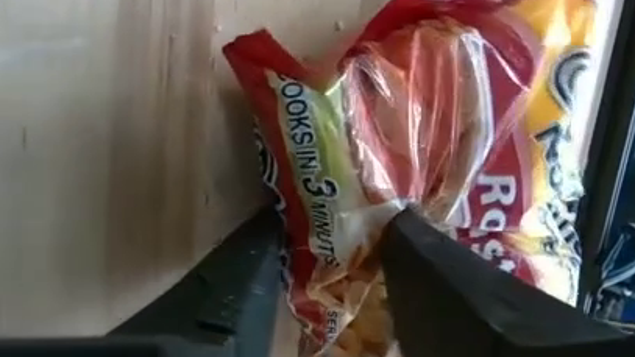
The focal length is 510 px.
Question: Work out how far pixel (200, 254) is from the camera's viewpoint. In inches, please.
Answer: approx. 3.8 inches

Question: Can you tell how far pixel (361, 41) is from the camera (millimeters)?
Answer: approx. 102 millimeters

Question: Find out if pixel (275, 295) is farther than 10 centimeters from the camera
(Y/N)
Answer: N

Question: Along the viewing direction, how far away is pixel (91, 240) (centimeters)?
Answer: approx. 7.8 centimeters

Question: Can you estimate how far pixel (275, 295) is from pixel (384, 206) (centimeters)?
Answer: approx. 2.6 centimeters

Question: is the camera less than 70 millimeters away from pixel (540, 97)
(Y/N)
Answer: N

